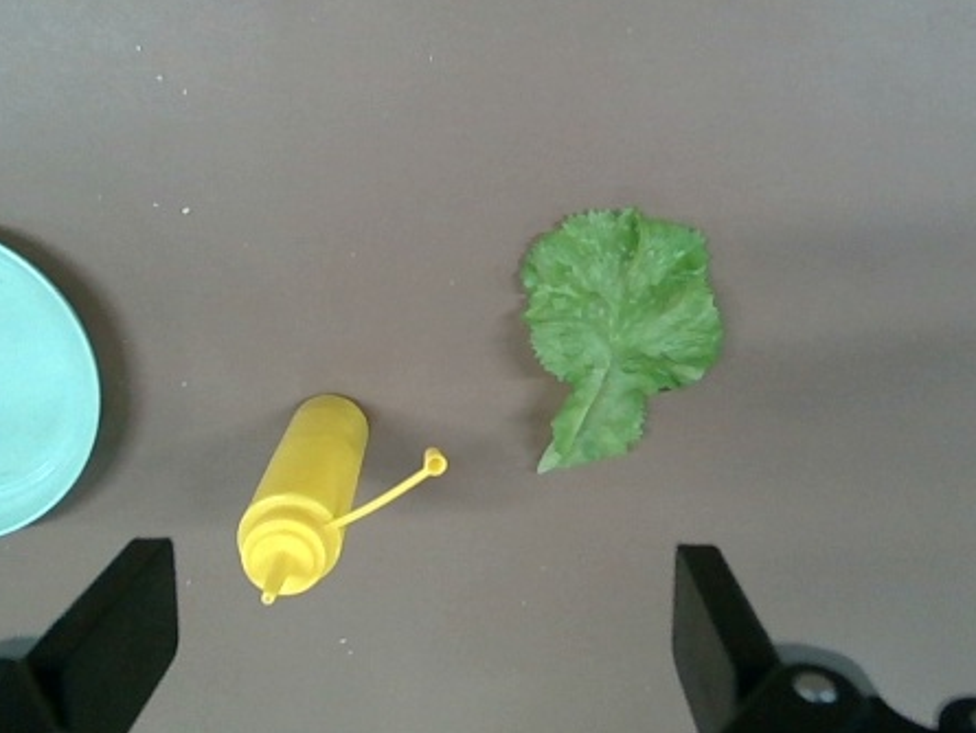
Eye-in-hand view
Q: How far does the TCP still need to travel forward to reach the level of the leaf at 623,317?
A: 335 mm.
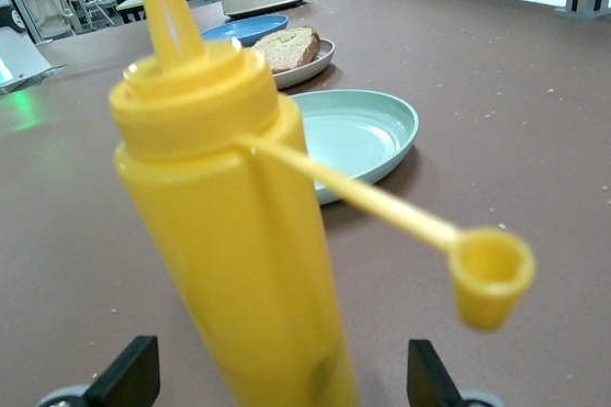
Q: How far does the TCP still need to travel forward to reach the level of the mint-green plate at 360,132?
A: 238 mm.
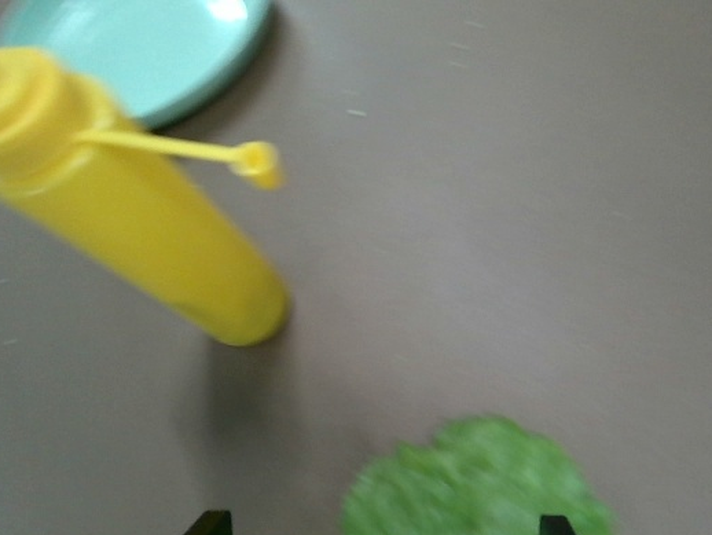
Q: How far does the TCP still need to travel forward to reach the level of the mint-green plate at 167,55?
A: 230 mm.
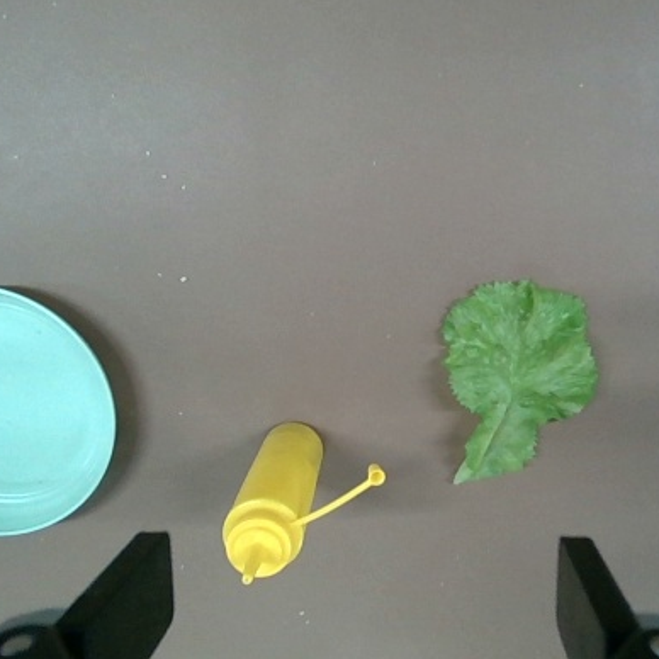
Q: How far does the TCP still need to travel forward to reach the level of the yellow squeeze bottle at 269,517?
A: 209 mm.
